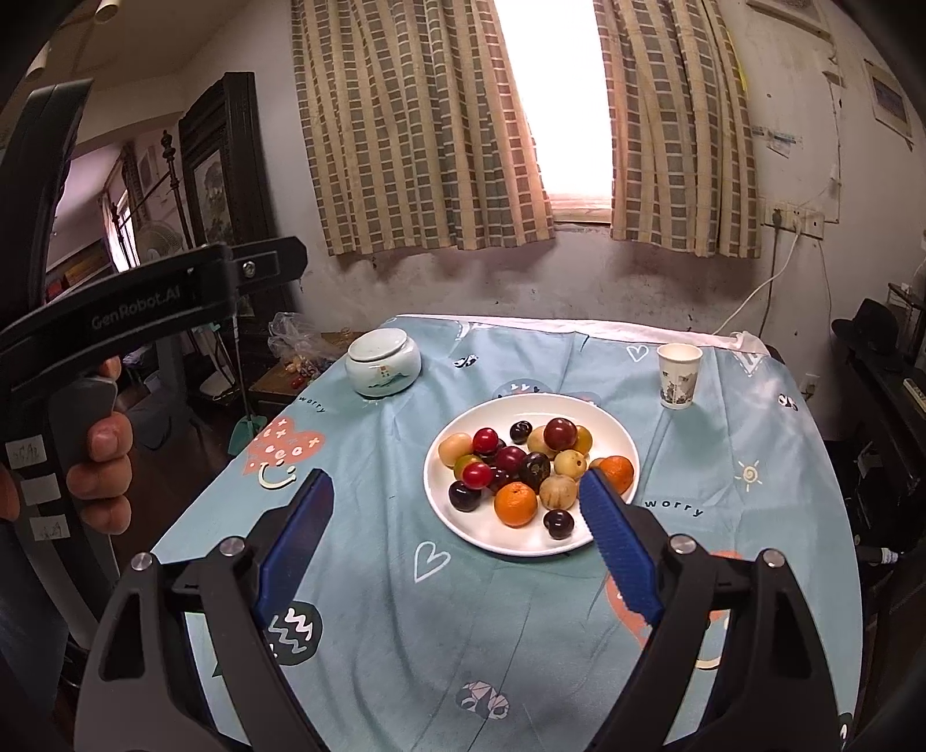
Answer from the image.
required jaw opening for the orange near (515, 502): 0.046 m.
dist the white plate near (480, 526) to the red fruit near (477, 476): 0.058 m.
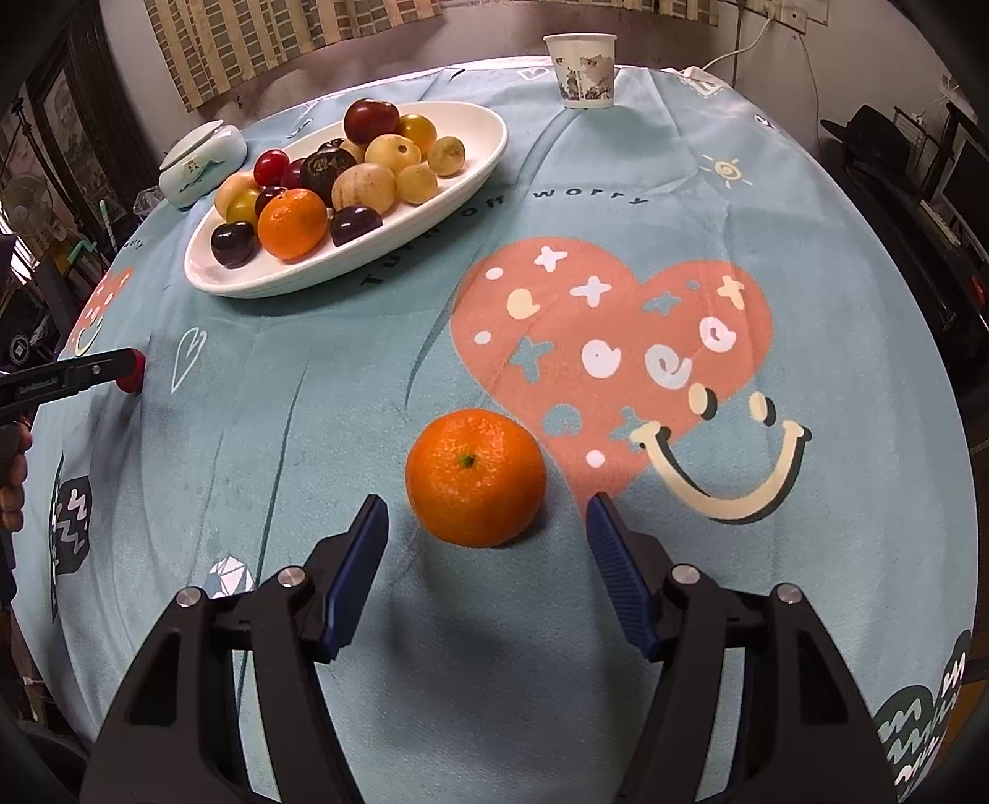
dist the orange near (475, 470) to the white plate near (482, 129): 0.253 m.
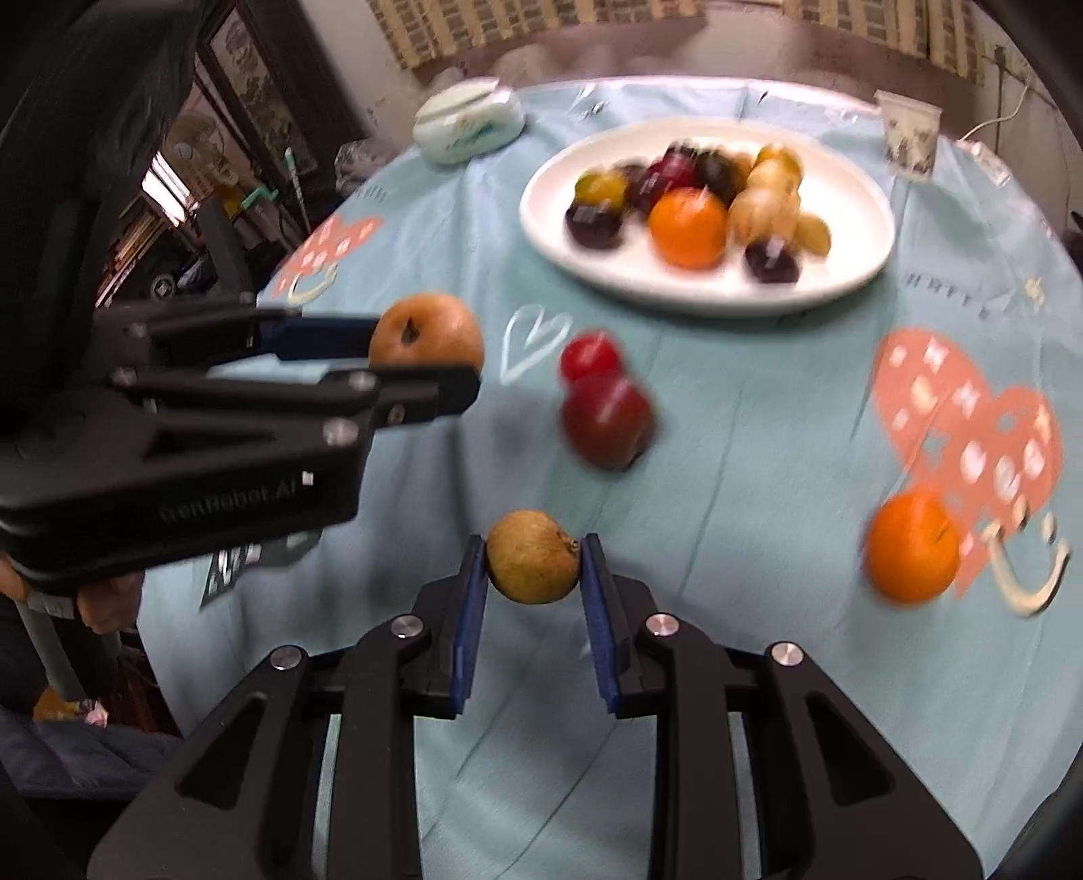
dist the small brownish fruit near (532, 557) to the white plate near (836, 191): 0.319 m.
